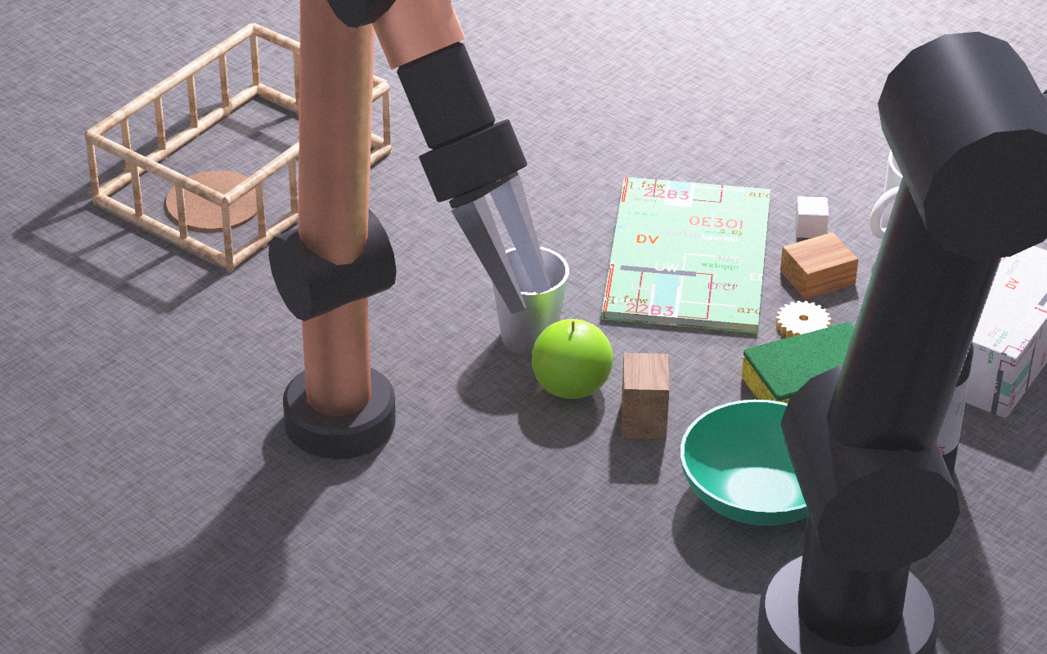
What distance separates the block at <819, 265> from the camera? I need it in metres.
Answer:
approximately 2.33 m
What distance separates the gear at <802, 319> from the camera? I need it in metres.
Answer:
approximately 2.31 m
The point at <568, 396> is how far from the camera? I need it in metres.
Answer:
approximately 2.20 m
